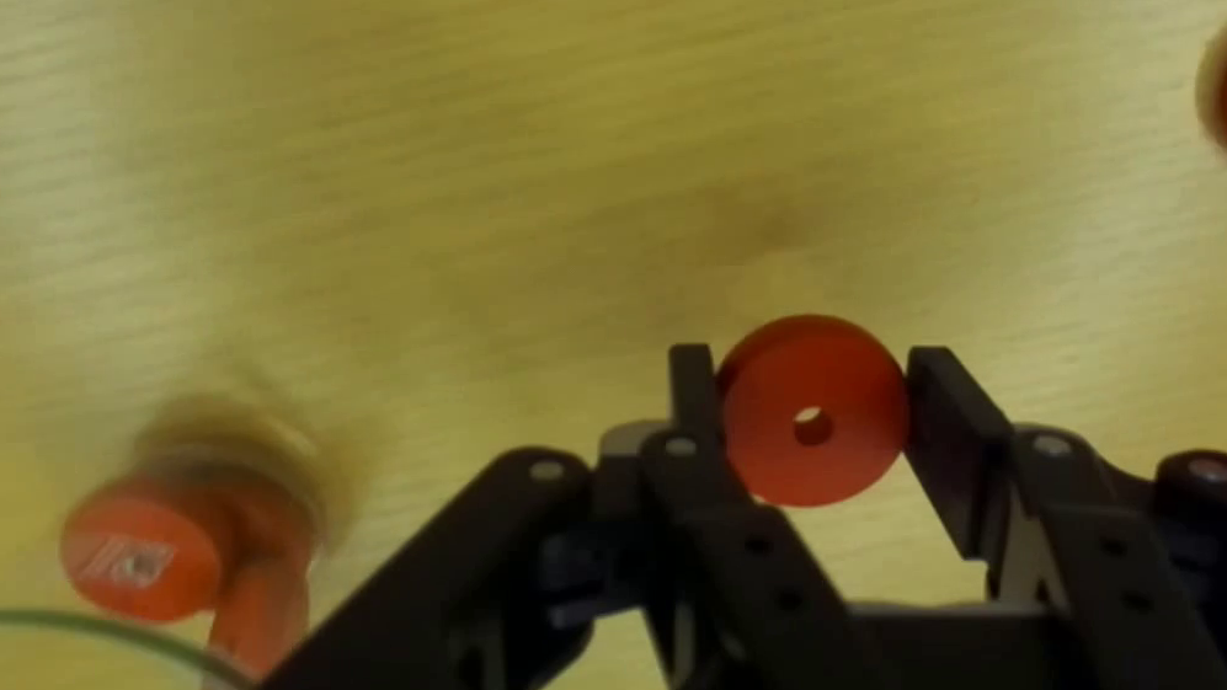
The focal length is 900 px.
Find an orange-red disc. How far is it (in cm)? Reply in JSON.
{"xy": [794, 388], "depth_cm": 15.6}
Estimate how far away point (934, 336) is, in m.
0.212
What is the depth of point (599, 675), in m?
0.252
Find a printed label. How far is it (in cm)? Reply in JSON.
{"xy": [135, 562], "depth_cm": 19.8}
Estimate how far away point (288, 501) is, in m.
0.218
